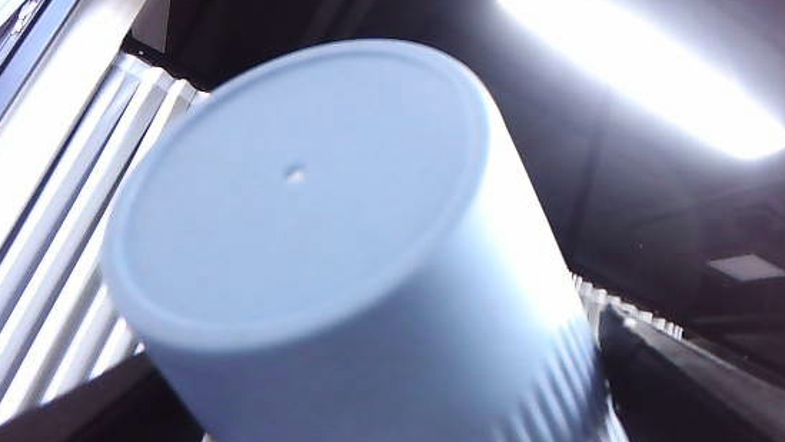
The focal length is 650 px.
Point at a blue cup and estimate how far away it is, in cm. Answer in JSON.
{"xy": [361, 311], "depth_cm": 7.9}
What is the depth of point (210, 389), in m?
0.085
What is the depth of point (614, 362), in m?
0.123
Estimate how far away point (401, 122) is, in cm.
9.5
